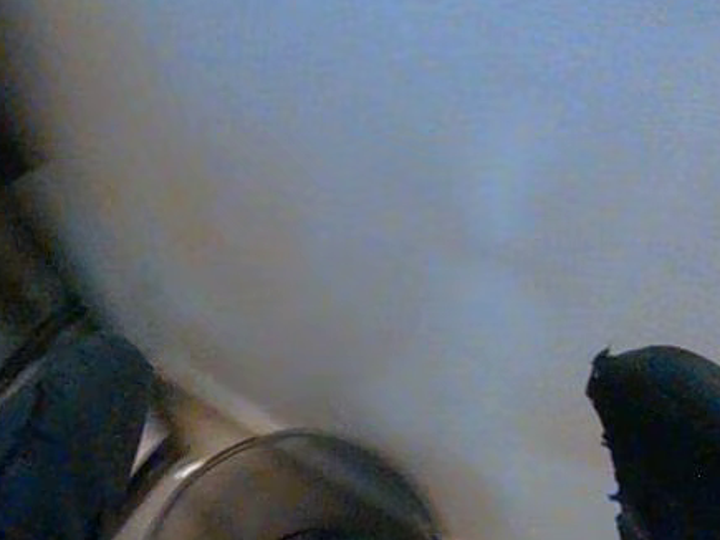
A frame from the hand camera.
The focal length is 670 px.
depth at point x=197, y=491 - 25 in
sensor-to-point x=439, y=40 distance - 10 in
point x=570, y=43 distance from point x=197, y=491 - 22 in
depth of point x=467, y=12 - 9 in
point x=548, y=204 or point x=212, y=476 farther away - point x=212, y=476
d(point x=548, y=204, point x=629, y=105) - 2 in
3D dist point x=212, y=476 to point x=467, y=12 - 21 in
estimated depth of point x=570, y=43 - 9 in
